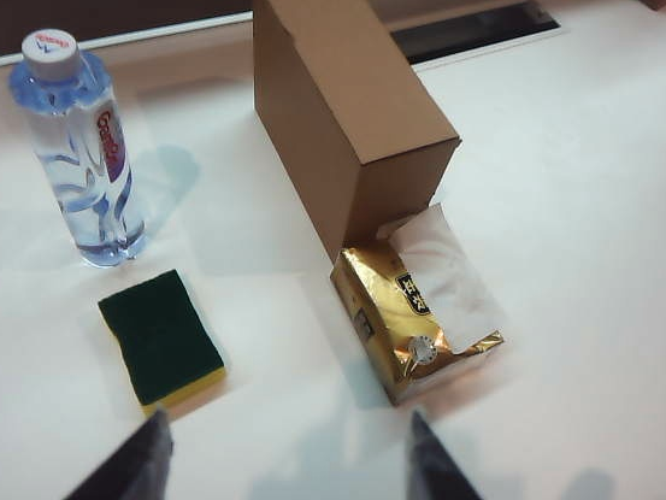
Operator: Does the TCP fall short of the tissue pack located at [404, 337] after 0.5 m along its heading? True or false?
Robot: False.
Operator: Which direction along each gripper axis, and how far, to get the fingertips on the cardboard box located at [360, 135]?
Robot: Right: 0.022 m, down: 0.072 m, forward: 0.331 m.
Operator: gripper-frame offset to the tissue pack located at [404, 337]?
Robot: Right: 0.060 m, down: 0.233 m, forward: 0.284 m.
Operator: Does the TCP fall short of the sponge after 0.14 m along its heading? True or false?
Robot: True.
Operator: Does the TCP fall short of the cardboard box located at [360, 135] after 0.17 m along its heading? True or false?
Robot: True.
